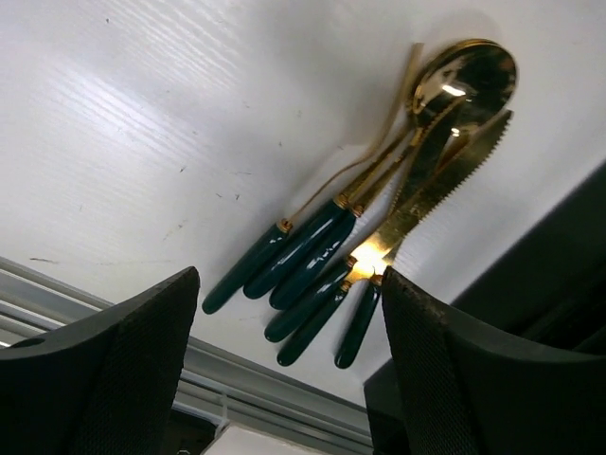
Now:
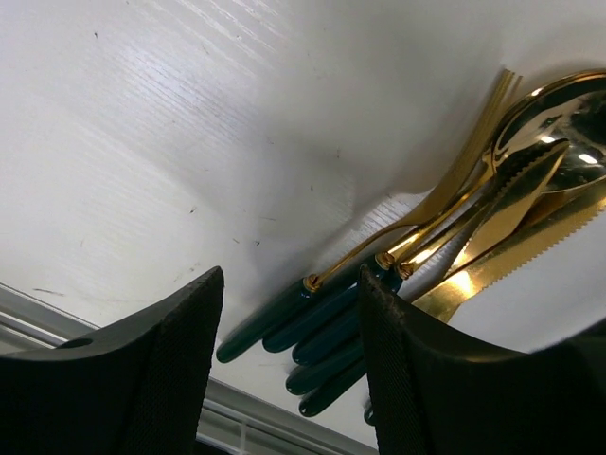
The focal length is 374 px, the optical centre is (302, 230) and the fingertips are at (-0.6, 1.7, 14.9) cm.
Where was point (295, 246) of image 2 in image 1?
[268, 195]
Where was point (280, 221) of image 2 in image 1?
[255, 174]
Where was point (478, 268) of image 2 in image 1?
[412, 206]
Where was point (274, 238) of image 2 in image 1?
[251, 190]
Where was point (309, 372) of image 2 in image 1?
[285, 317]
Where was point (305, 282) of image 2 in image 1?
[278, 224]
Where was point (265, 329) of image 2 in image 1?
[246, 275]
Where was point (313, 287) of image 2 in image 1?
[285, 228]
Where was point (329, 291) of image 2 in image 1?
[300, 233]
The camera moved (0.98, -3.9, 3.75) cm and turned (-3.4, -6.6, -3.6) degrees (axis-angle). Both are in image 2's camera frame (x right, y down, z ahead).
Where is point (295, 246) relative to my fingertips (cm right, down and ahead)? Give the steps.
Same point in image 1: (268, 195)
Lens distortion: small
With the camera's turn undone = (268, 195) rotated by (3.4, 6.6, 3.6) degrees = (314, 172)
Disparity in y = 172 − 246 = -74 px
Pixels from centre = 172 − 230 = -58 px
Depth = (focal length × move down − pixels from centre × move ahead) ÷ disparity = (374 × (-3.9) − (-58) × 3.75) ÷ (-74) = (-1458.6 − (-217.5)) ÷ (-74) = -1241.1 ÷ (-74) = 16.8 cm
Right of the camera = (x − centre x) × depth ÷ focal length = (295 − 302) × 16.8 ÷ 374 = -0.3 cm
Down from the camera = (y − centre y) × depth ÷ focal length = (246 − 230) × 16.8 ÷ 374 = 0.7 cm
From the fingertips = (right, down, depth) − fingertips = (-0.3, 0.7, 16.8) − (-0.6, 1.7, 14.9) = (0.3, -1.0, 1.9) cm
Between the fingers? no
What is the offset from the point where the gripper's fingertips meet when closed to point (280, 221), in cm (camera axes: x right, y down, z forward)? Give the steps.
Same point in image 1: (255, 174)
Lens distortion: small
With the camera's turn undone = (255, 174) rotated by (3.4, 6.6, 3.6) degrees = (302, 150)
Disparity in y = 150 − 221 = -71 px
Pixels from centre = 150 − 230 = -80 px
Depth = (focal length × move down − pixels from centre × move ahead) ÷ disparity = (374 × (-3.9) − (-80) × 3.75) ÷ (-71) = (-1458.6 − (-300)) ÷ (-71) = -1158.6 ÷ (-71) = 16.3 cm
Right of the camera = (x − centre x) × depth ÷ focal length = (280 − 302) × 16.3 ÷ 374 = -1.0 cm
Down from the camera = (y − centre y) × depth ÷ focal length = (221 − 230) × 16.3 ÷ 374 = -0.4 cm
From the fingertips = (right, down, depth) − fingertips = (-1.0, -0.4, 16.3) − (-0.6, 1.7, 14.9) = (-0.4, -2.1, 1.4) cm
Between the fingers? no
